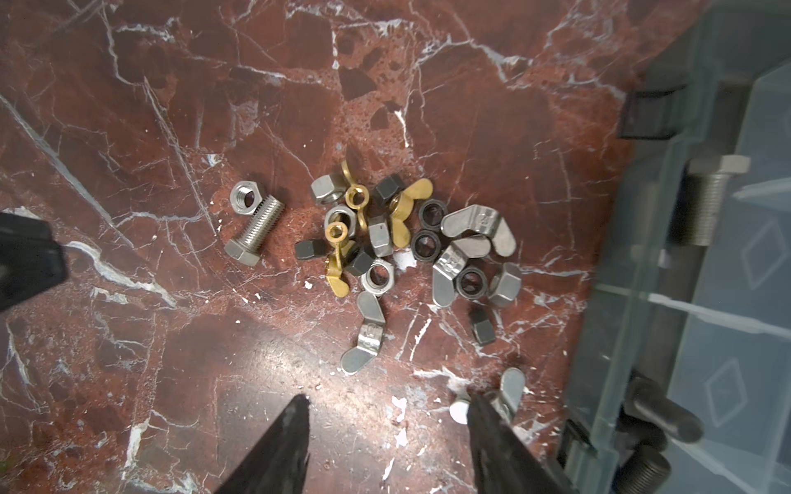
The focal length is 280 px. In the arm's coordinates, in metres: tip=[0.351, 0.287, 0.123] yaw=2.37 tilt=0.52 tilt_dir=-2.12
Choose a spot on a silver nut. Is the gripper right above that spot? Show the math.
Silver nut: at (506, 282)
Spot straight below the gripper: (408, 329)
Gap right in the picture ≈ 0.063 m
Gap up in the picture ≈ 0.034 m
Picture right, in the arm's axes = (cos(yaw), sin(yaw)) = (cos(2.37), sin(2.37)) = (-0.717, 0.697)
Picture up, in the arm's axes = (-sin(yaw), cos(yaw)) = (-0.697, -0.717)
Move = gap right · picture right + gap up · picture up = 0.063 · (-0.717, 0.697) + 0.034 · (-0.697, -0.717) = (-0.069, 0.020) m
New position = tip + move = (0.351, 0.287) + (-0.069, 0.020) = (0.282, 0.307) m
Distance to move = √((-0.069)² + 0.020²) = 0.072 m
Lined up (within 0.02 m)? 0.072 ≥ 0.02, so no
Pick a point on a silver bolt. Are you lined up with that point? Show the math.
Silver bolt: at (243, 248)
Spot straight below the gripper: (408, 329)
Gap right in the picture ≈ -0.117 m
Gap up in the picture ≈ 0.055 m
Picture right, in the arm's axes = (cos(yaw), sin(yaw)) = (cos(2.37), sin(2.37)) = (-0.717, 0.697)
Picture up, in the arm's axes = (-sin(yaw), cos(yaw)) = (-0.697, -0.717)
Move = gap right · picture right + gap up · picture up = -0.117 · (-0.717, 0.697) + 0.055 · (-0.697, -0.717) = (0.046, -0.121) m
New position = tip + move = (0.351, 0.287) + (0.046, -0.121) = (0.397, 0.166) m
Distance to move = √(0.046² + (-0.121)²) = 0.129 m
Lined up (within 0.02 m)? 0.129 ≥ 0.02, so no
